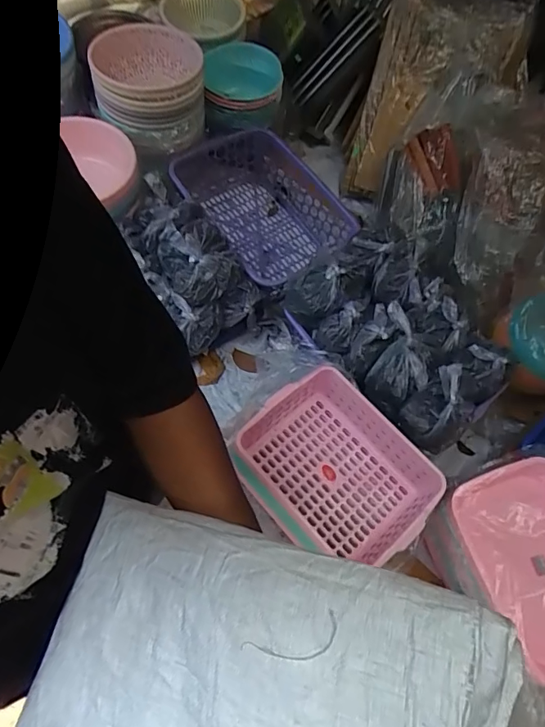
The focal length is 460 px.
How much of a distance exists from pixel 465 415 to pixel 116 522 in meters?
0.62

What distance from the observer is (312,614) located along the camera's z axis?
34.1cm

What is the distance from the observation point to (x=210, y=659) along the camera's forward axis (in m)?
0.35

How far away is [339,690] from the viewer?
1.060 ft

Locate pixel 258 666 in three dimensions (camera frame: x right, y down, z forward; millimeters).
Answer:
(-10, 220, 337)

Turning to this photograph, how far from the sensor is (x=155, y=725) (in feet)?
1.16

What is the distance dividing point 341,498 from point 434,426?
20.5cm

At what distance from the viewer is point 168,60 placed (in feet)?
3.49

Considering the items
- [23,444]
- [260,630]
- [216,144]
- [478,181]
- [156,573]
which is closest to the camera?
[23,444]

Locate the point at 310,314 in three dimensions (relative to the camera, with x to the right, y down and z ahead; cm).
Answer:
(7.6, -9.7, 92.1)

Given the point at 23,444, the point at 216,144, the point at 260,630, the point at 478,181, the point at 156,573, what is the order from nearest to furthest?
the point at 23,444, the point at 260,630, the point at 156,573, the point at 478,181, the point at 216,144

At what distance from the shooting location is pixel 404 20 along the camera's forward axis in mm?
1030

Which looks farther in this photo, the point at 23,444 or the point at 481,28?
the point at 481,28

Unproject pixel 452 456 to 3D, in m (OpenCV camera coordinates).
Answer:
(0.393, 0.203, 1.015)

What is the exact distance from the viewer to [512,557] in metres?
0.72

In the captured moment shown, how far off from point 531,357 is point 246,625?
772mm

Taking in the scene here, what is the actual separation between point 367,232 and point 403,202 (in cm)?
17.9

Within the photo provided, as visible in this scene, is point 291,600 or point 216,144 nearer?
point 291,600

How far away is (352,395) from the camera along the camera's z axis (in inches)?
32.70

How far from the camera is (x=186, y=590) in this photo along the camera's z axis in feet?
1.22

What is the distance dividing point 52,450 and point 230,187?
106.1cm

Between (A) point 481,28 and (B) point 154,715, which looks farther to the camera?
(A) point 481,28

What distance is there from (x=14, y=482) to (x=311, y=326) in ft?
2.33
